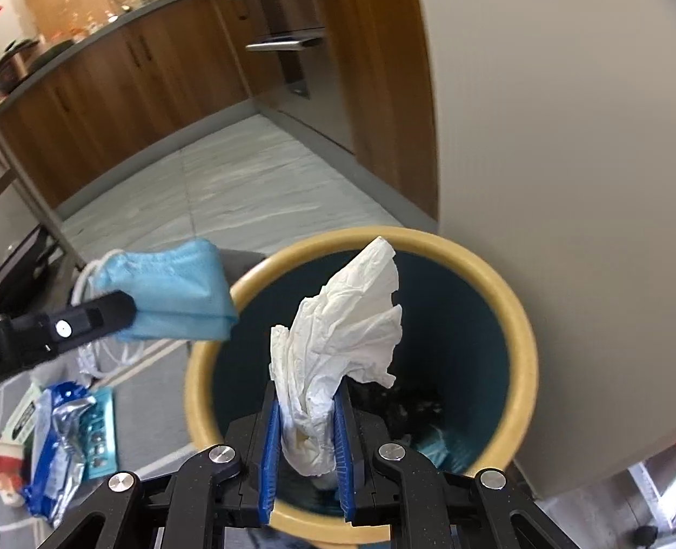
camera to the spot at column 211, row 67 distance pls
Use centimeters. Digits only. 129.8
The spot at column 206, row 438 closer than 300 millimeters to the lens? Yes.
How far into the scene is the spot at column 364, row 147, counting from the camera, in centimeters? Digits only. 67.5
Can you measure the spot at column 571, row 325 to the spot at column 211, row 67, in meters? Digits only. 1.695
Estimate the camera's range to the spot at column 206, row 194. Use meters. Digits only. 1.029
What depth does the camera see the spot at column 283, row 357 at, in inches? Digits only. 4.3
